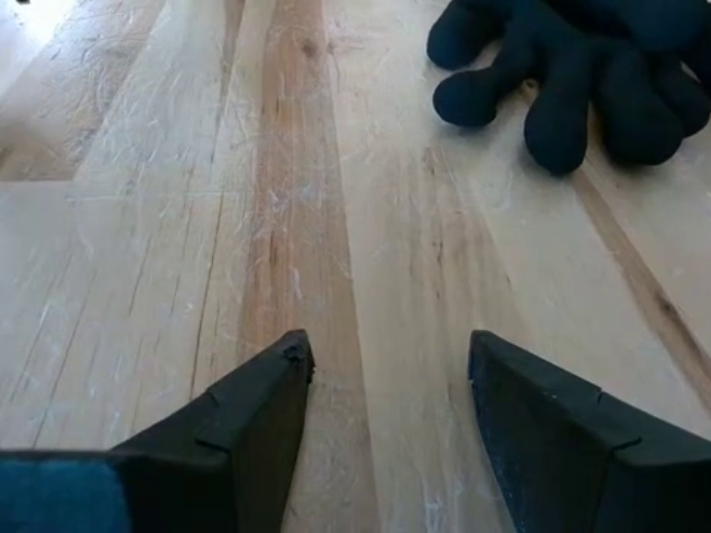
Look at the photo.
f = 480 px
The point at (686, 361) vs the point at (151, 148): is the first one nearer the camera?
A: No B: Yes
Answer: B
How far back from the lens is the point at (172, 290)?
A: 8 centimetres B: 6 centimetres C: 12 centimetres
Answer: C
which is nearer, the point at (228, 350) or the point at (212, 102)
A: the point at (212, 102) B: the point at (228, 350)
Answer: B
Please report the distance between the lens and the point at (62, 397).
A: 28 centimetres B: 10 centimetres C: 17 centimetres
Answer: B
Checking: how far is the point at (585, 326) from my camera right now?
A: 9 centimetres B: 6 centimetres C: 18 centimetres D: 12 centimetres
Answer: D
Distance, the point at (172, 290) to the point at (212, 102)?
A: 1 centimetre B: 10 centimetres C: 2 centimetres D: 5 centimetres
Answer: B
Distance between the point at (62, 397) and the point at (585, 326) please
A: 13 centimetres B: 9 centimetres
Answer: A
